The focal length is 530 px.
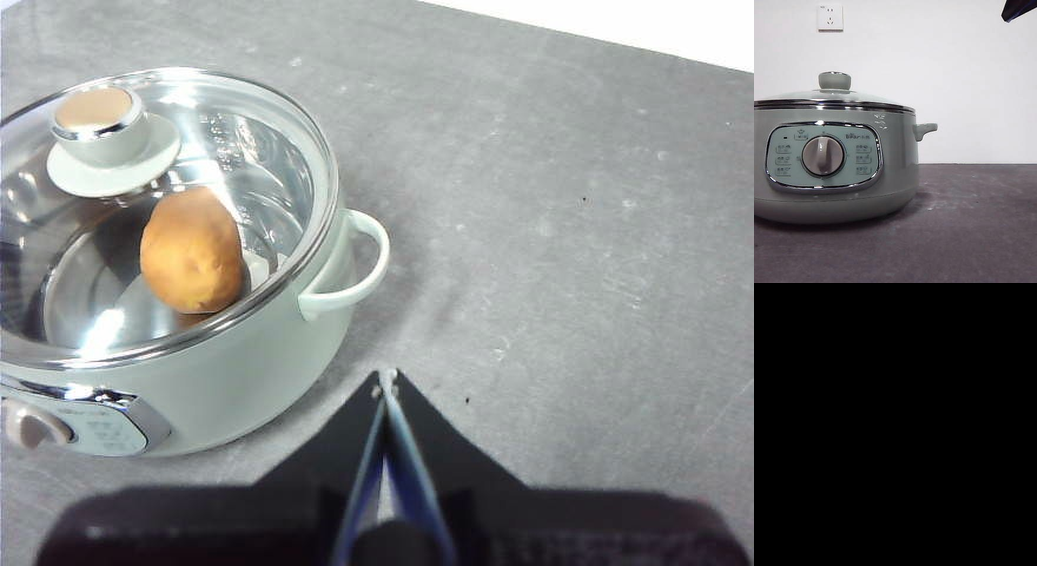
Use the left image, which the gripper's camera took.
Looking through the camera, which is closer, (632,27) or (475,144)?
(475,144)

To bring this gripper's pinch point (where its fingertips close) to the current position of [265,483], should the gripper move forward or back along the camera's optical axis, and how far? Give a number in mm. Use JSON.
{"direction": "back", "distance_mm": 57}

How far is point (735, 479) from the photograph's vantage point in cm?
34.7

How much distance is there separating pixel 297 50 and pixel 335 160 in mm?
408

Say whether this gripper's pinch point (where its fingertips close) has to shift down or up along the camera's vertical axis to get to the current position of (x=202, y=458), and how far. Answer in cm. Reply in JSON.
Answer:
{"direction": "down", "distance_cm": 9.3}

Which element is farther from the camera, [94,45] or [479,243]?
[94,45]

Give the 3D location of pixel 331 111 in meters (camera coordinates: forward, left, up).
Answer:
(0.591, 0.061, 0.189)

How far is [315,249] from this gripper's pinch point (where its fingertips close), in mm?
171

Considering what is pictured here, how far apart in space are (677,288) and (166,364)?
393mm

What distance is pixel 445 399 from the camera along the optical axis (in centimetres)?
38.4

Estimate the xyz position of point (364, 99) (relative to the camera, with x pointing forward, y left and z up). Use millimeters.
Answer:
(604, 26, 207)

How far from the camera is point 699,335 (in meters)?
0.412

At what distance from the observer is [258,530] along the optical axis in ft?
0.171

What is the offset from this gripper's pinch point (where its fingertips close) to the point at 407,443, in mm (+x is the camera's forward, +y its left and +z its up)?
(-40, -4, -2)

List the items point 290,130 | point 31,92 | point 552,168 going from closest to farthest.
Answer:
point 290,130, point 552,168, point 31,92

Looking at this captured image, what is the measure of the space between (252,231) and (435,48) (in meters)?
0.390

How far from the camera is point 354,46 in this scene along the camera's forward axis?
67.2 centimetres

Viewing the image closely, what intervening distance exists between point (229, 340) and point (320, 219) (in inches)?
3.32

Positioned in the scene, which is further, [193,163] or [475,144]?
[475,144]

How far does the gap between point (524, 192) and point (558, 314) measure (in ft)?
0.464

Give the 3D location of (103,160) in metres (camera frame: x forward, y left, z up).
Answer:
(0.274, 0.145, 0.062)

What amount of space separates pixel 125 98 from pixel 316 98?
0.349 metres

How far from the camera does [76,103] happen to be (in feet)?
0.915

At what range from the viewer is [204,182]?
408 mm

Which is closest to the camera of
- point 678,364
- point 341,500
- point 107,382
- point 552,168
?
point 341,500

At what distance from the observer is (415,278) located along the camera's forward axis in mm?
450

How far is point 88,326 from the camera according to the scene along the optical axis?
0.384 meters
